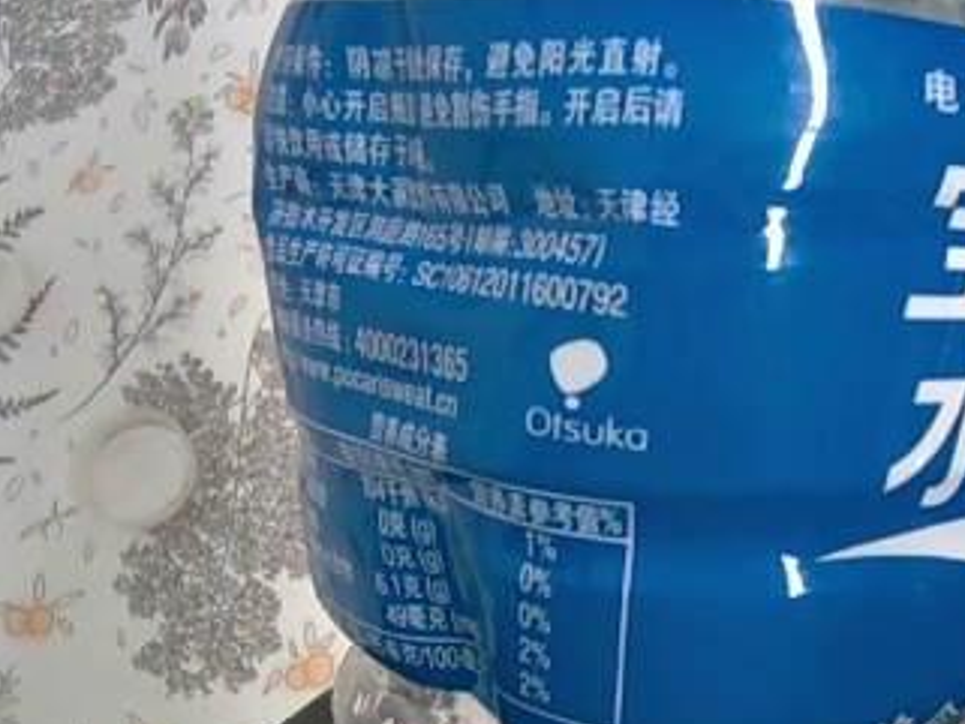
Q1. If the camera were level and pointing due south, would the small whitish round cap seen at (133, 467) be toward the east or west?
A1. East.

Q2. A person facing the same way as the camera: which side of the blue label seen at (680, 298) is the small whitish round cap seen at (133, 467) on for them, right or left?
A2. Left.

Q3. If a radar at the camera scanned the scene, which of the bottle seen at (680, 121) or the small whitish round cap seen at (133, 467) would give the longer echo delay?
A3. The small whitish round cap.

